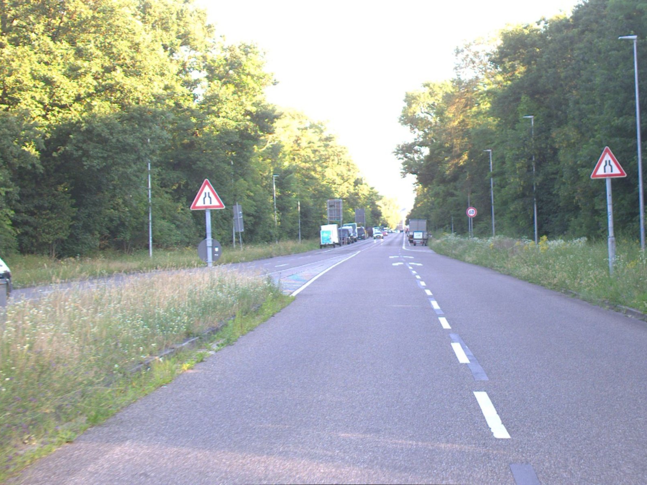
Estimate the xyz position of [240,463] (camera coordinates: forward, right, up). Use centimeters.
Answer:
(909, -54, -144)

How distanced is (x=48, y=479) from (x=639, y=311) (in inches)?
762

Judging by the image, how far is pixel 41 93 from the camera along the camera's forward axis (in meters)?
71.5

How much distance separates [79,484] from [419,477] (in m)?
2.11

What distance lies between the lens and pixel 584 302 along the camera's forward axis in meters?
30.9

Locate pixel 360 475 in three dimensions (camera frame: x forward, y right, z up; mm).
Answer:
(8780, 235, -1469)

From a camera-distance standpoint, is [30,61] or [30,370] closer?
[30,370]

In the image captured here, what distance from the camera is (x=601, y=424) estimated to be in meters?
11.3

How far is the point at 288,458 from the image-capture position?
9.42 meters

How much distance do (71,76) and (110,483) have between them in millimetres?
64319

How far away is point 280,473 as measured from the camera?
880cm

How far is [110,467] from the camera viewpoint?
9.04 meters

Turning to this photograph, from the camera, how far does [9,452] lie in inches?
334

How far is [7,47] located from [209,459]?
64016 millimetres

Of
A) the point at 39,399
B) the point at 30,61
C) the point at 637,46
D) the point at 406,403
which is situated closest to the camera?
the point at 39,399

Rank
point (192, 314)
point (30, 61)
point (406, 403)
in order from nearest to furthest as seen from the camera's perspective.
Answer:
point (406, 403), point (192, 314), point (30, 61)

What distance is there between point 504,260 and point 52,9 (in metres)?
30.8

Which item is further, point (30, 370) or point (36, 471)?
point (30, 370)

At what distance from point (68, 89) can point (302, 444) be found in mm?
64626

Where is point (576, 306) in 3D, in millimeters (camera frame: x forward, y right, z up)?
(29150, 5338, -1350)

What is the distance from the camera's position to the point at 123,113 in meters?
75.8

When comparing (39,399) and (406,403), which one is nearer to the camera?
(39,399)

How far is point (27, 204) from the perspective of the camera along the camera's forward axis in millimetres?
75764
